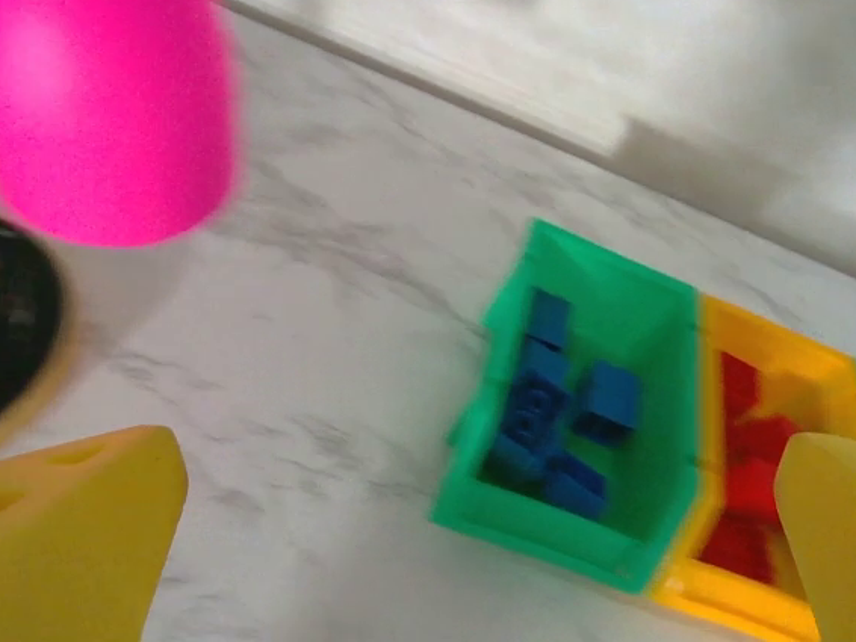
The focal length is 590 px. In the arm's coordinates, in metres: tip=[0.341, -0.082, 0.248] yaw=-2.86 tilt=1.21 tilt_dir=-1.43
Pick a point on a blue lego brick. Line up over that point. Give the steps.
Blue lego brick: at (575, 487)
Spot straight below the gripper: (304, 637)
Error right in the picture ≈ 0.126 m
Error up in the picture ≈ 0.074 m
Picture right, in the arm's axes = (cos(yaw), sin(yaw)) = (cos(-2.86), sin(-2.86)) = (-0.961, -0.278)
Picture up, in the arm's axes = (-sin(yaw), cos(yaw)) = (0.278, -0.961)
Move = error right × picture right + error up × picture up = 0.126 × (-0.961, -0.278) + 0.074 × (0.278, -0.961) = (-0.101, -0.106) m
Goal = tip + move = (0.341, -0.082) + (-0.101, -0.106) = (0.240, -0.188) m
Length of the move = √((-0.101)² + (-0.106)²) = 0.146 m
Already lined up (within 0.02 m)? 0.146 ≥ 0.02, so no
